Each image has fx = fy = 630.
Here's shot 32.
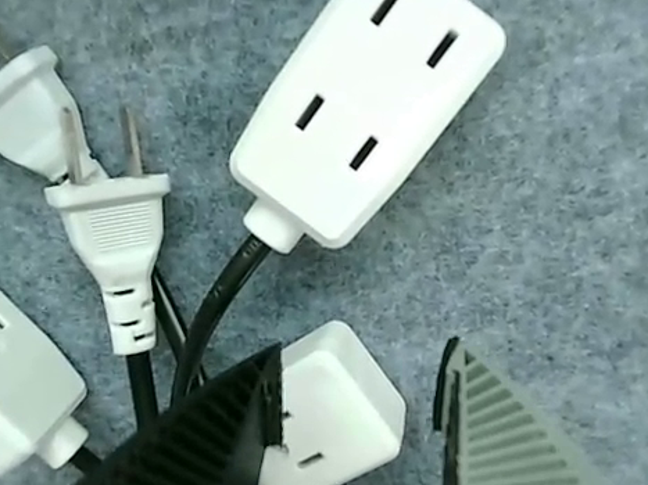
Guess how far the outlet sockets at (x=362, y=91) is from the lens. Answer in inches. Approx. 4.3 inches
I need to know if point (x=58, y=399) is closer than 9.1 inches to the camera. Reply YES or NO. YES
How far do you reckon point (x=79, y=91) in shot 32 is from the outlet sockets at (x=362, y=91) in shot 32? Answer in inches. Approx. 2.6 inches
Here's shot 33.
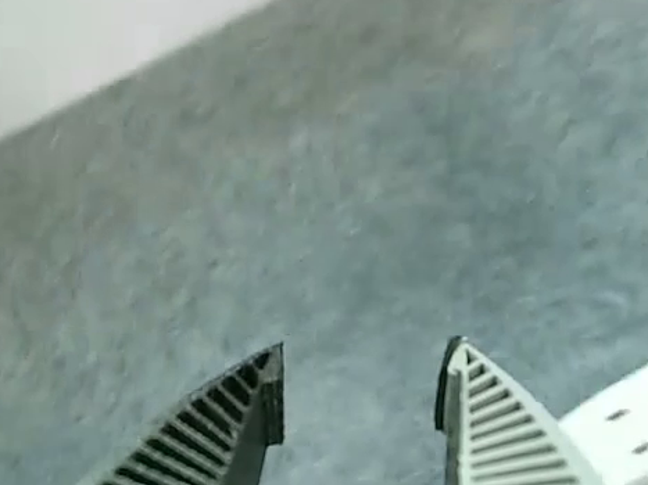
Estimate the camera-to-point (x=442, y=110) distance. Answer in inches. Approx. 12.1 inches
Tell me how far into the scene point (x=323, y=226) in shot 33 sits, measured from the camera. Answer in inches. Approx. 11.5 inches
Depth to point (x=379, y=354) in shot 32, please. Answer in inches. Approx. 5.9 inches
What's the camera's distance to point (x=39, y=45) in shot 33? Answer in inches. Approx. 14.5 inches
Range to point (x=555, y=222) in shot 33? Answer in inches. Approx. 10.2 inches
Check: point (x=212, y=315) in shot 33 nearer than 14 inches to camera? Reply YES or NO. YES
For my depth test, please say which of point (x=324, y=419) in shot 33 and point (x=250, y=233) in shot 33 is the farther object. Point (x=250, y=233) in shot 33
